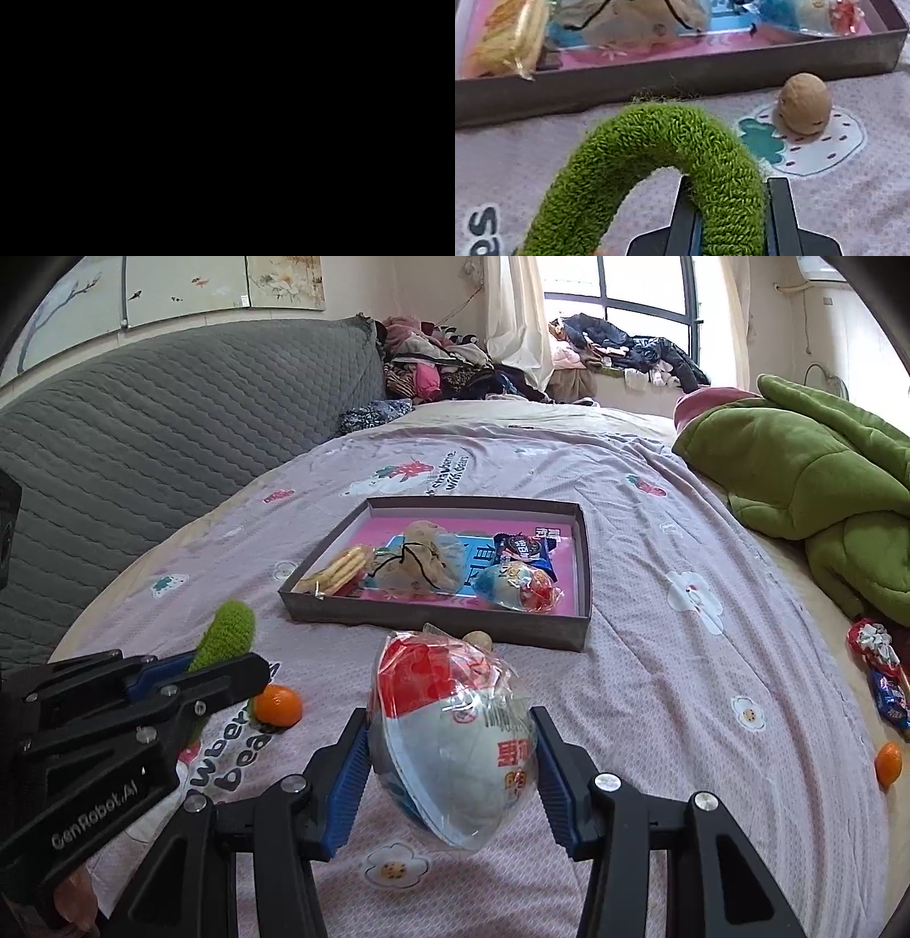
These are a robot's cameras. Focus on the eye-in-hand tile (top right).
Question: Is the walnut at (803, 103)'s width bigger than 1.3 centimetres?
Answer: Yes.

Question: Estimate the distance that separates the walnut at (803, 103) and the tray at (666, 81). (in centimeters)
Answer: They're about 8.0 centimetres apart.

